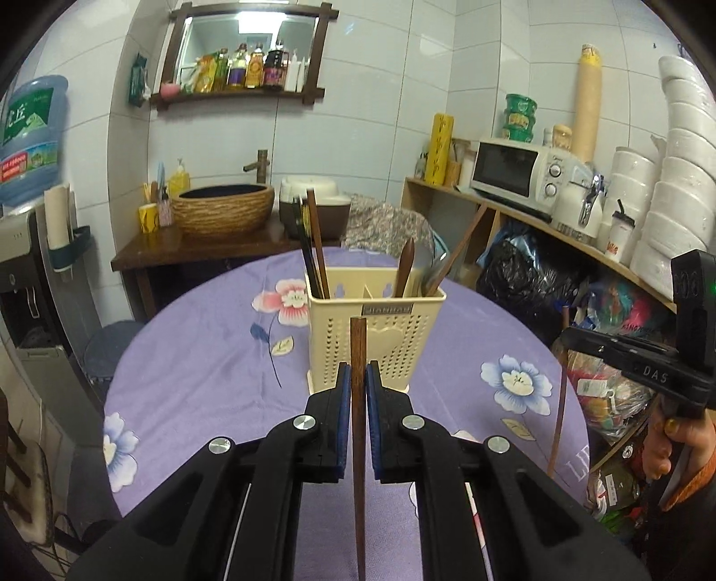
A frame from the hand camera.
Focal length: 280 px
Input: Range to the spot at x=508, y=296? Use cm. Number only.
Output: 79
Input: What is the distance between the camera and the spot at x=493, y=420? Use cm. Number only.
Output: 32
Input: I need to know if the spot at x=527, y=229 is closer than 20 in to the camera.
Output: no
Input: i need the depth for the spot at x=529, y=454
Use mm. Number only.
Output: 267
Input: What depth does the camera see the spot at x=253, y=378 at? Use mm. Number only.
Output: 340
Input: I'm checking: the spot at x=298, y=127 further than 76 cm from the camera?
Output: yes
